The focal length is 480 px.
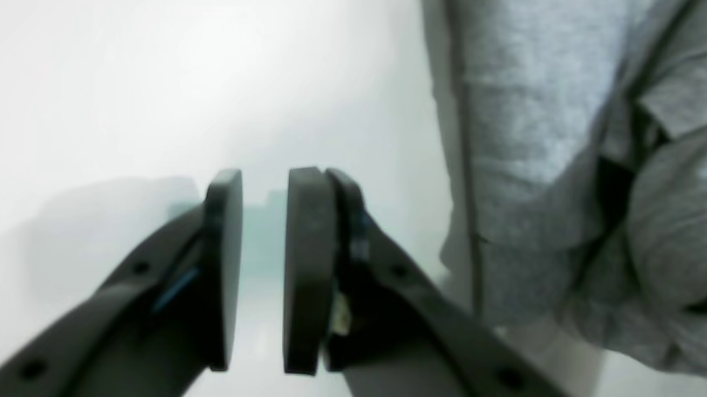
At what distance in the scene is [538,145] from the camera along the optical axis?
185 millimetres

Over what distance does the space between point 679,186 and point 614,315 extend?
66 millimetres

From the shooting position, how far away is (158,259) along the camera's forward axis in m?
0.083

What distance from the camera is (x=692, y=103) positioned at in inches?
8.26

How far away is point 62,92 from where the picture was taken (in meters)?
0.122

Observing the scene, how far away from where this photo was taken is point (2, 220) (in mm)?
118

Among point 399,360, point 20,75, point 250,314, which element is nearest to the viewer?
point 399,360

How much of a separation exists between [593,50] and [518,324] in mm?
113

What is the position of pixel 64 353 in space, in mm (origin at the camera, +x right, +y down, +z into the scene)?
(-39, 21, 58)

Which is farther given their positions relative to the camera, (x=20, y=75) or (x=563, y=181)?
(x=563, y=181)

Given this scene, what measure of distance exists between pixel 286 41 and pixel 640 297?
0.185 metres

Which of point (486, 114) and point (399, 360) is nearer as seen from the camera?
point (399, 360)

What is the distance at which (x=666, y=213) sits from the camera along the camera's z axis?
204 mm

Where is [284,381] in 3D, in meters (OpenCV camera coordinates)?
(-0.027, 0.070, 0.178)

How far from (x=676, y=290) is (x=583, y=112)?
0.257 ft

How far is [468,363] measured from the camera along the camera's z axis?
66mm

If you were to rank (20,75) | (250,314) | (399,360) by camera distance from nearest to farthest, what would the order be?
(399,360) → (20,75) → (250,314)

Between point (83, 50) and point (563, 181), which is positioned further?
point (563, 181)

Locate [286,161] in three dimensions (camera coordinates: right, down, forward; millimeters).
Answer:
(-24, -13, 163)

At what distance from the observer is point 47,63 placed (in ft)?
0.390

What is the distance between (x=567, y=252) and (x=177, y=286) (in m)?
0.185

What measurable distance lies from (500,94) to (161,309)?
14.3 centimetres

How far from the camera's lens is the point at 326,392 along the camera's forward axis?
189mm
